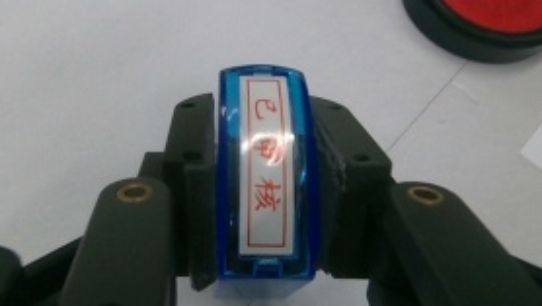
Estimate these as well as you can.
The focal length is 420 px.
Of the blue stamp at <266, 188> and pixel <69, 94>, the camera is farther from pixel <69, 94>.
Of pixel <139, 229> and pixel <125, 110>, the camera is farther from pixel <125, 110>.
Of pixel <351, 156> and pixel <439, 131>, the camera is farther from pixel <439, 131>.
Of pixel <116, 112> and pixel <217, 0>, the camera is farther from pixel <217, 0>.
Taking depth into account, the blue stamp at <266, 188> and pixel <116, 112> are 9.6 centimetres apart.
Going straight from pixel <139, 229> to pixel <125, 110> covers 10.2 centimetres.
